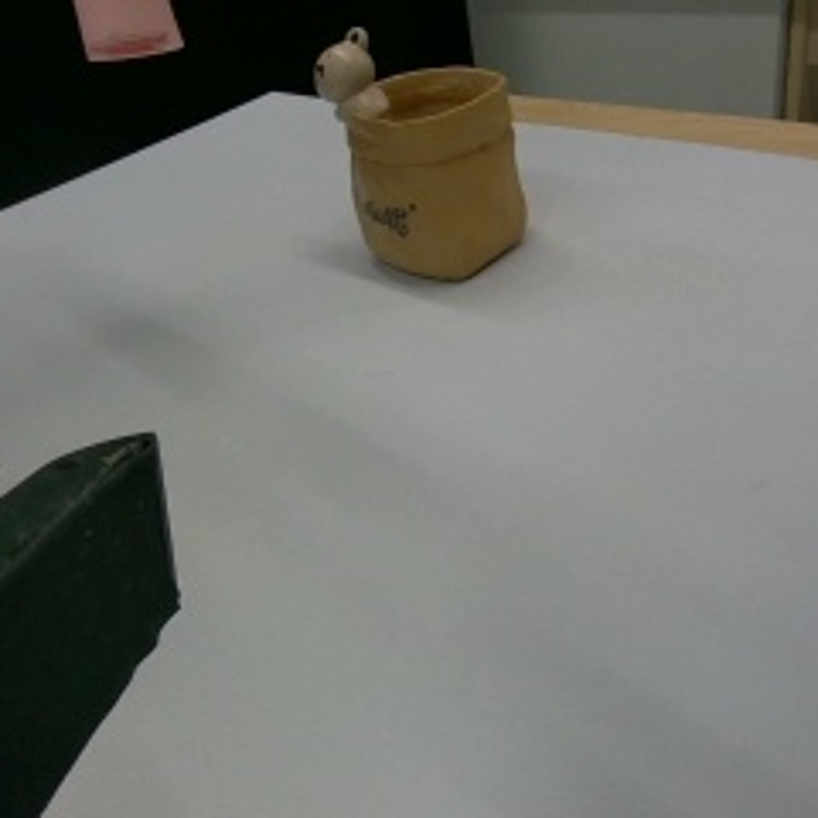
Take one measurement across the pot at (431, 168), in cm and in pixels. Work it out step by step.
True size ~ 7.5 cm
Edge pixels: (353, 172), (512, 122)
Size in the image = sqrt((512 - 353)**2 + (172 - 122)**2) = 167 px
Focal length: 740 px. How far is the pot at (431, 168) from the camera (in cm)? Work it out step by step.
Depth = focal length * true size / size in the image = 740 * 7.5 / 167 = 33.2 cm
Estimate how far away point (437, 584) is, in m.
0.212
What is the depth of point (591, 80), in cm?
154.5
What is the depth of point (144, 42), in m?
0.249
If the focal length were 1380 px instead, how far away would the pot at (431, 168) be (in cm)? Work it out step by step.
Depth = focal length * true size / size in the image = 1380 * 7.5 / 167 = 62.0 cm
